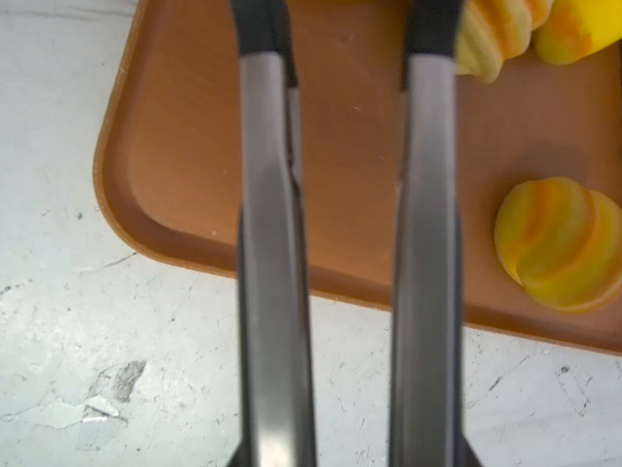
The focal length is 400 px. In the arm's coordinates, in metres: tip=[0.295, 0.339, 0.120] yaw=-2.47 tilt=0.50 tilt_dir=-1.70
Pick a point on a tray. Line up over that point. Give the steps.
Tray: at (187, 160)
Going straight down, the gripper lands at: (263, 270)
Offset right in the picture ≈ -0.031 m
Offset up in the picture ≈ 0.051 m
Picture right, in the arm's axes = (cos(yaw), sin(yaw)) = (cos(-2.47), sin(-2.47)) = (-0.783, -0.622)
Picture up, in the arm's axes = (-sin(yaw), cos(yaw)) = (0.622, -0.783)
Move = offset right × picture right + offset up × picture up = -0.031 × (-0.783, -0.622) + 0.051 × (0.622, -0.783) = (0.056, -0.021) m
Goal = tip + move = (0.295, 0.339) + (0.056, -0.021) = (0.351, 0.318) m
Distance to move = √(0.056² + (-0.021)²) = 0.060 m
Lined up to begin with (within 0.02 m)? 0.060 ≥ 0.02, so no
